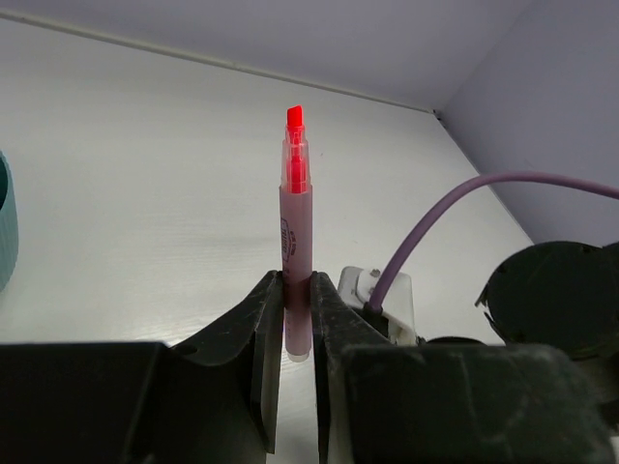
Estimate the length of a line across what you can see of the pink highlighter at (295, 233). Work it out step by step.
Actual size ≈ 1.0 cm
Endpoints: (281, 233), (311, 233)
Apparent size = 311 − 281 = 30 px
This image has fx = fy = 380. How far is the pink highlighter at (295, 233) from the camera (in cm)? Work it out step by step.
Depth = focal length × actual size ÷ apparent size = 380 × 1.0 ÷ 30 = 12.7 cm
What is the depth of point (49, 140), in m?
0.37
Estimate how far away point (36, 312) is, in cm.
27.5
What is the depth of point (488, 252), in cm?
62.7
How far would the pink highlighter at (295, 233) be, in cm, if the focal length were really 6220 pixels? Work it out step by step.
Depth = focal length × actual size ÷ apparent size = 6220 × 1.0 ÷ 30 = 207.3 cm
